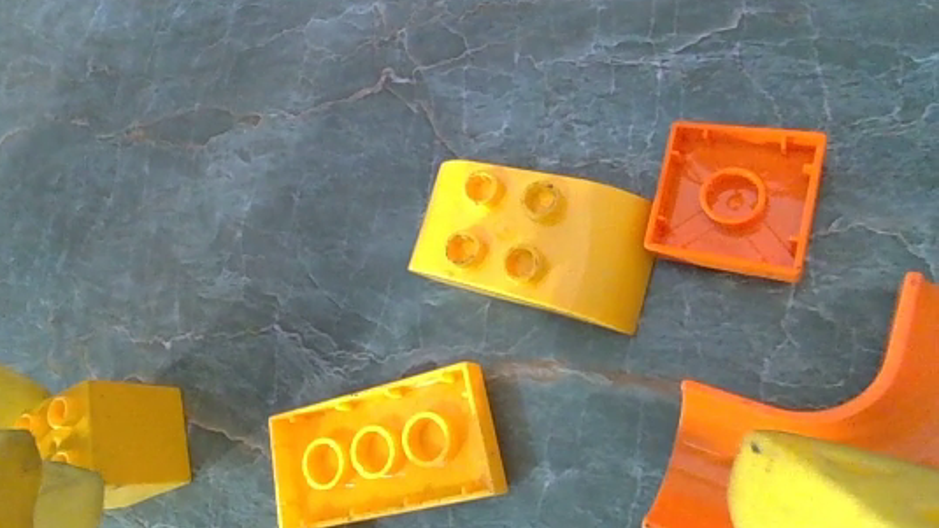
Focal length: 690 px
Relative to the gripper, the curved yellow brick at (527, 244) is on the right.
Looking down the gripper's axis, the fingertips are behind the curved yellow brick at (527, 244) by 75 mm.
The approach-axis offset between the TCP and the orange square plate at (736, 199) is 71 mm.
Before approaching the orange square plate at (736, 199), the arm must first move 79 mm to the right and 7 mm up.
